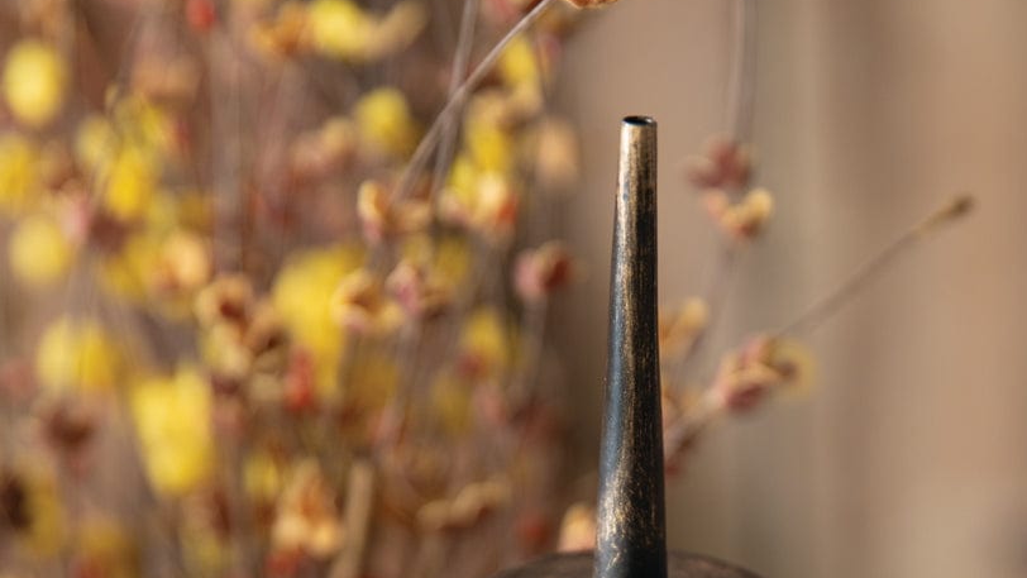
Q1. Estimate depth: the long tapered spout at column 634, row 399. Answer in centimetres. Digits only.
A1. 38

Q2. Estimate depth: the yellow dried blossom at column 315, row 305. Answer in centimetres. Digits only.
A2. 55

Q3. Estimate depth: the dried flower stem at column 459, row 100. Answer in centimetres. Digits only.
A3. 41

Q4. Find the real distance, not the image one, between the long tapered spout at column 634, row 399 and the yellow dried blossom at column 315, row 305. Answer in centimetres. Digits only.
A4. 19

